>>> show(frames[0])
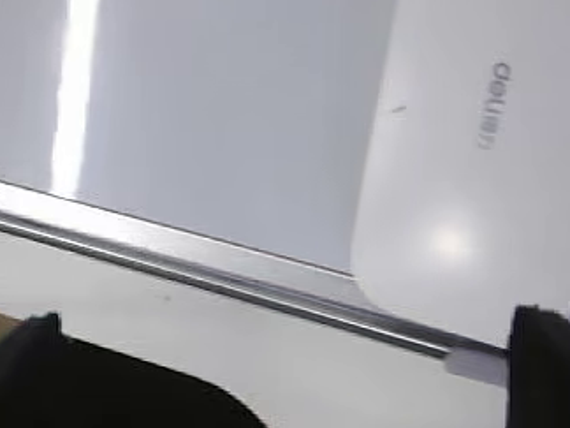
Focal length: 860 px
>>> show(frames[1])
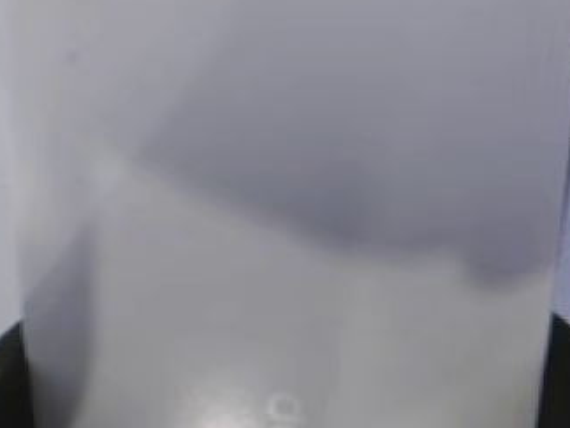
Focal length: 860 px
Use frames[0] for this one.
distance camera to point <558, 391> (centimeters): 9.9
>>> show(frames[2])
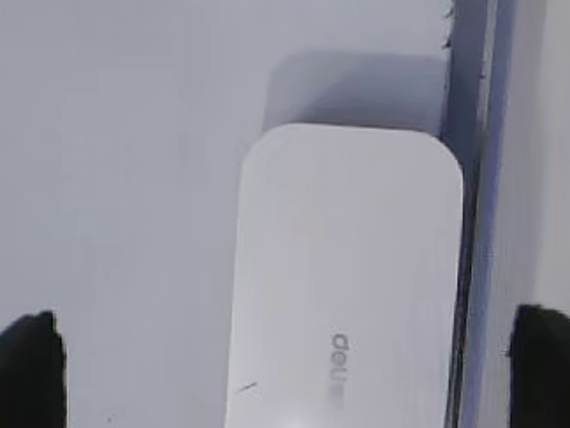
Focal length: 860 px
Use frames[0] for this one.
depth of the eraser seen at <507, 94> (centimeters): 22.2
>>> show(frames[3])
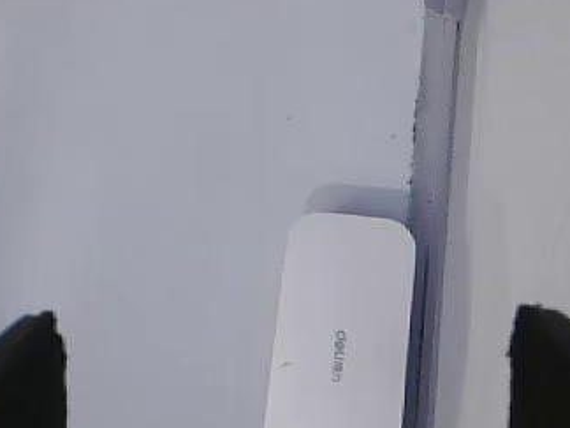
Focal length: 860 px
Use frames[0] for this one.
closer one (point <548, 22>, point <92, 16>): point <548, 22>
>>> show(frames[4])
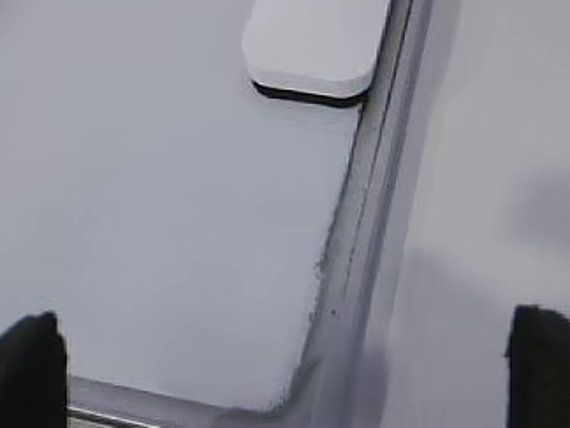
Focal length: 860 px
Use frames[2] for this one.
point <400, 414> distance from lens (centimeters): 24.0
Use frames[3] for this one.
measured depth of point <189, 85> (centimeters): 45.9
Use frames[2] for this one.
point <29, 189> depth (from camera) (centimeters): 26.5
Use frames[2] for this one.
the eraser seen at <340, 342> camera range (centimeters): 23.6
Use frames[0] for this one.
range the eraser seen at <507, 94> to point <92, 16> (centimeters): 14.7
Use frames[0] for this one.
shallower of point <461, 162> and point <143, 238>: point <461, 162>
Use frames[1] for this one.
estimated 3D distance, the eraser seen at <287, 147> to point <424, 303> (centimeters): 2.3
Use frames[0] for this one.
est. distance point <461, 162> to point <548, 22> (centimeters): 4.2
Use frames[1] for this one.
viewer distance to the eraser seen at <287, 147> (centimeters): 9.0
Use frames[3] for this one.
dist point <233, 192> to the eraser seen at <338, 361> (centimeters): 10.6
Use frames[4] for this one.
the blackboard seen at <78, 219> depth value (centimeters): 37.0
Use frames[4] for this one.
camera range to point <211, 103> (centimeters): 40.2
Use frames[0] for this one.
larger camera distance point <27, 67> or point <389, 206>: point <27, 67>
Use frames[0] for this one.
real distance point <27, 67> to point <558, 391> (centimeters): 25.1
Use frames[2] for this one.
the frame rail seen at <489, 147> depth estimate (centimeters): 25.3
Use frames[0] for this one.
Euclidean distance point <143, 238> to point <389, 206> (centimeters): 10.2
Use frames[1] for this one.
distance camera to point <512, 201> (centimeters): 9.2
